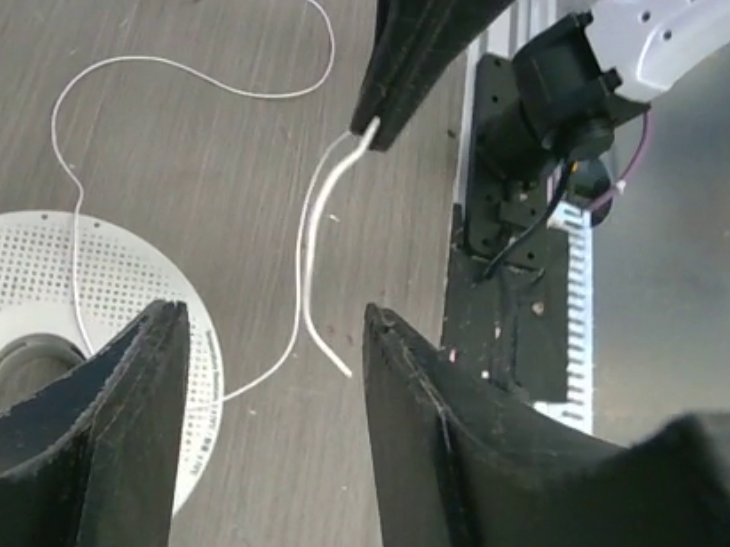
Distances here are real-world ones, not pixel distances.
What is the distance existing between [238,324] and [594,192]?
341mm

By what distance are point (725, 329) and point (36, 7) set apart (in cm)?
62.6

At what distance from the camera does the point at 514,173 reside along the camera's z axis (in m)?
0.57

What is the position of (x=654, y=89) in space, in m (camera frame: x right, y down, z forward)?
(0.184, -0.118, 0.460)

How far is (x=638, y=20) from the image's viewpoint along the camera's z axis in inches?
17.45

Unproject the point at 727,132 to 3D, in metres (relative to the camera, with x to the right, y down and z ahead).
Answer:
(0.359, -0.142, 0.725)

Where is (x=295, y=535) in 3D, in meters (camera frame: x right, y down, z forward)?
(-0.045, 0.165, 0.446)

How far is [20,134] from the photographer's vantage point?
1.509 ft

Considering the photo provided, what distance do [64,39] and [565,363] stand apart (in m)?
0.46

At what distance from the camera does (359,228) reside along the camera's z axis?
53.6 cm

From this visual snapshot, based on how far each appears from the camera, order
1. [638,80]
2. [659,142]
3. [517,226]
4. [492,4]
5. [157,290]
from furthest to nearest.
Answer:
1. [659,142]
2. [517,226]
3. [638,80]
4. [157,290]
5. [492,4]

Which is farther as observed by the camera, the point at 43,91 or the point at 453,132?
the point at 453,132

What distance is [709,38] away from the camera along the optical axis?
1.404 ft

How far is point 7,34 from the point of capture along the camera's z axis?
479mm

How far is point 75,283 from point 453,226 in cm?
30.5

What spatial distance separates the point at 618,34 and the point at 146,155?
32.8cm

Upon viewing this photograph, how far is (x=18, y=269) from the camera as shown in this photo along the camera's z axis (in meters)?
0.37

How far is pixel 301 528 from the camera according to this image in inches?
17.66

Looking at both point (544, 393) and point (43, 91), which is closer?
point (43, 91)

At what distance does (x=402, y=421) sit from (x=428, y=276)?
1.451 feet

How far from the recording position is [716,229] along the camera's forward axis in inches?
26.48

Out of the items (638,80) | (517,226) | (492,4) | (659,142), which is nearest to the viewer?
(492,4)

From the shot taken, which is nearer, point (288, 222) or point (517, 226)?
point (288, 222)
